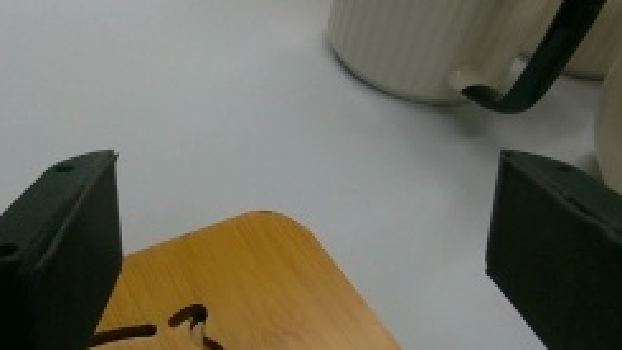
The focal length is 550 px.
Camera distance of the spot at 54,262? 6.9 centimetres
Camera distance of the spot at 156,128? 19.8 centimetres
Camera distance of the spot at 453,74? 22.4 centimetres
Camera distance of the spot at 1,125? 18.3 centimetres
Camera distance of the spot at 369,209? 19.2 centimetres
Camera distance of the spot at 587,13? 16.7 centimetres
